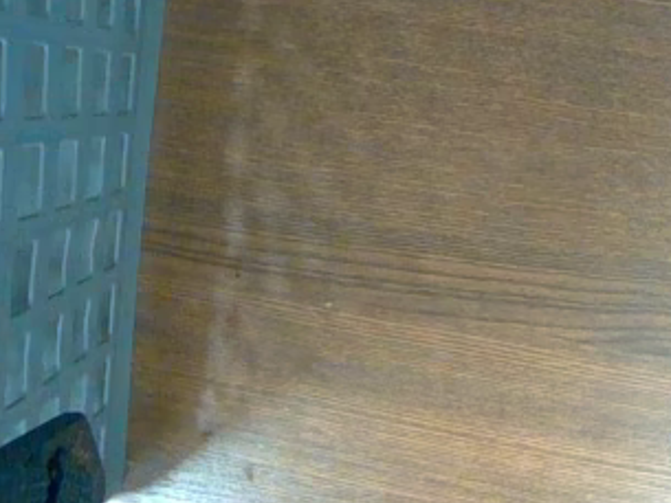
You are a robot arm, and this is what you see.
| farther item, the point at x=597, y=40 vs the point at x=256, y=345 | The point at x=256, y=345. |
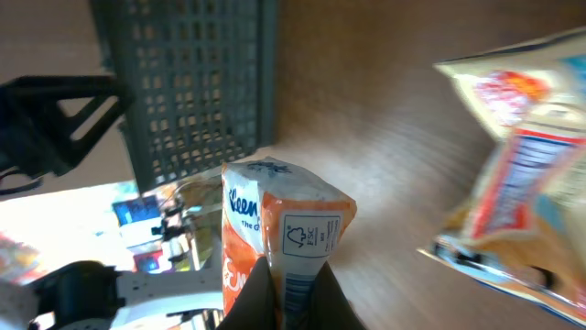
| farther item, the point at x=472, y=94 vs the point at x=144, y=218 | The point at x=144, y=218. |
